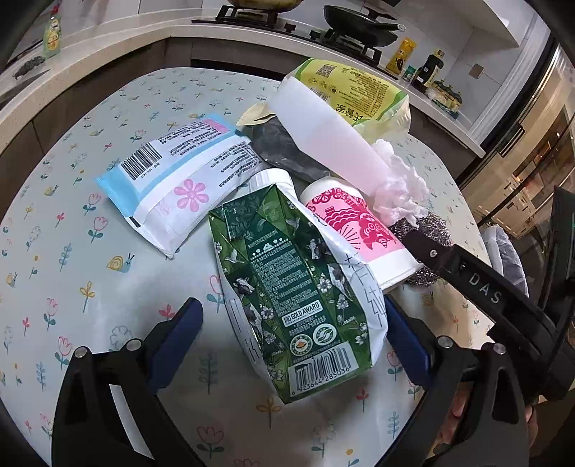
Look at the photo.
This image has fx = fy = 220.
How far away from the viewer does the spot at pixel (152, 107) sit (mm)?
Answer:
220 millimetres
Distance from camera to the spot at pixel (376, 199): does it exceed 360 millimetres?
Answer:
no
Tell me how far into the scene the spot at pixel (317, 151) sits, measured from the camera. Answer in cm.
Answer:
12.1 centimetres
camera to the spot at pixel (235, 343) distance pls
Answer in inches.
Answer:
4.6 inches
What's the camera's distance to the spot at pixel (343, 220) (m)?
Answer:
0.133 metres
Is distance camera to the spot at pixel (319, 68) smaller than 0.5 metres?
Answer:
yes
